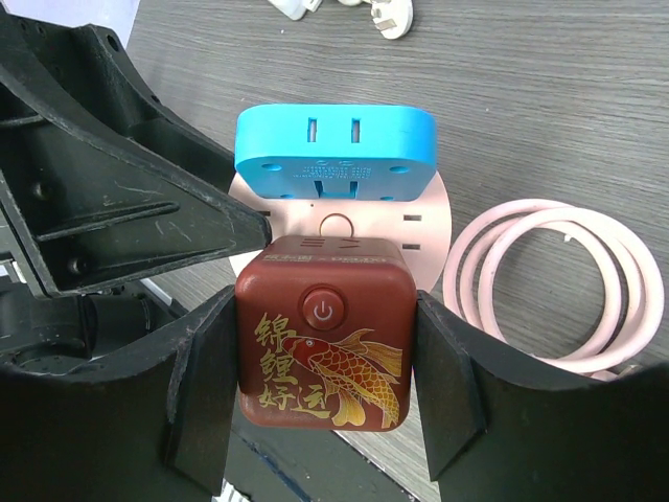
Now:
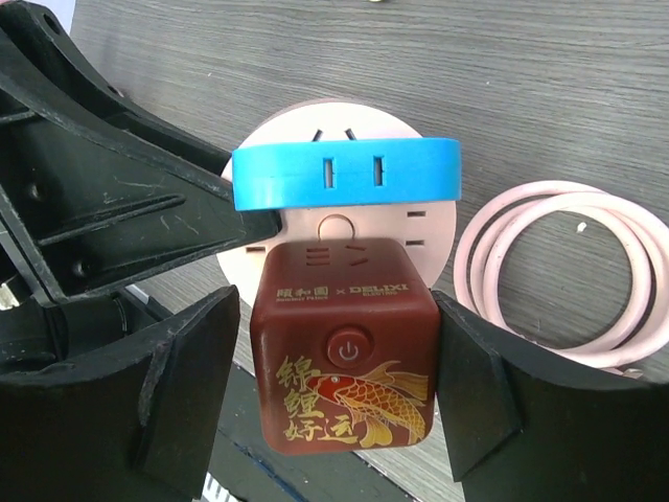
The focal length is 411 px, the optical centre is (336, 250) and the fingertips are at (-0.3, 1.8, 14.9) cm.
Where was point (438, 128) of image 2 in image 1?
[443, 148]
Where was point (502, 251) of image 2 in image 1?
[496, 259]
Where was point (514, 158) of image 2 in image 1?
[509, 175]
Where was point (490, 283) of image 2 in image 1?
[484, 289]
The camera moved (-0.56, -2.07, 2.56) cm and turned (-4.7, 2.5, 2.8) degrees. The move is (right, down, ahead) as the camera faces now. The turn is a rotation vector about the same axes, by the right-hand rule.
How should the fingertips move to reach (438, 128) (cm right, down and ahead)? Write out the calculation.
In image 1: (443, 148)
Lens distortion: small
Without the rotation = (443, 148) rotated by (4.7, -2.5, -2.8) degrees = (420, 108)
Disparity in y = 108 - 128 = -20 px
Pixels from centre = 108 - 250 = -142 px
Depth = (focal length * move down - pixels from centre * move ahead) / disparity = (411 * (-2.07) - (-142) * 2.56) / (-20) = (-850.77 - (-363.52)) / (-20) = -487.25 / (-20) = 24.4 cm
Right of the camera = (x - centre x) * depth / focal length = (438 - 336) * 24.4 / 411 = 6.1 cm
Down from the camera = (y - centre y) * depth / focal length = (128 - 250) * 24.4 / 411 = -7.2 cm
From the fingertips = (right, down, depth) - fingertips = (6.1, -7.2, 24.4) - (-0.3, 1.8, 14.9) = (6.4, -9.0, 9.5) cm
Would closing now pinch that exact spot? no
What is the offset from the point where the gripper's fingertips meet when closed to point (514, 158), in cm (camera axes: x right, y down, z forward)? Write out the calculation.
In image 1: (509, 175)
Lens distortion: small
Without the rotation = (509, 175) rotated by (4.7, -2.5, -2.8) degrees = (487, 133)
Disparity in x = 487 - 514 = -27 px
Pixels from centre = 487 - 336 = 151 px
Depth = (focal length * move right - pixels from centre * move ahead) / disparity = (411 * (-0.56) - 151 * 2.56) / (-27) = (-230.16 - 386.56) / (-27) = -616.72 / (-27) = 22.8 cm
Right of the camera = (x - centre x) * depth / focal length = (514 - 336) * 22.8 / 411 = 9.9 cm
Down from the camera = (y - centre y) * depth / focal length = (158 - 250) * 22.8 / 411 = -5.1 cm
From the fingertips = (right, down, depth) - fingertips = (9.9, -5.1, 22.8) - (-0.3, 1.8, 14.9) = (10.2, -6.9, 7.9) cm
Would closing now pinch that exact spot? no
